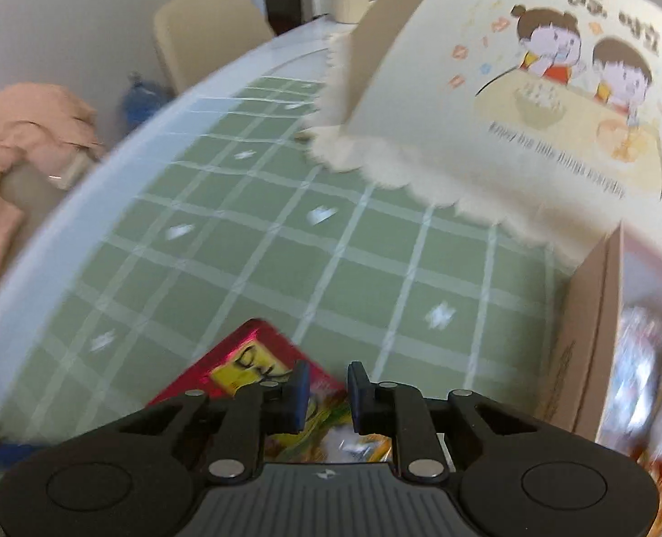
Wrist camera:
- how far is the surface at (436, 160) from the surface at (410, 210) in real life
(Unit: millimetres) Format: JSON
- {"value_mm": 52}
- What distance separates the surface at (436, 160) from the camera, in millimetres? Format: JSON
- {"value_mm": 254}
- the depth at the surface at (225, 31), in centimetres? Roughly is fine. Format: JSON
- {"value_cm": 74}
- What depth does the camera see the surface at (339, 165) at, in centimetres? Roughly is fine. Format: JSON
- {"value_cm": 27}
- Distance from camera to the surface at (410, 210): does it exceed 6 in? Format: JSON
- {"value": true}
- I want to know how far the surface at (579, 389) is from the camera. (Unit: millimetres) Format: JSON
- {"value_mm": 116}
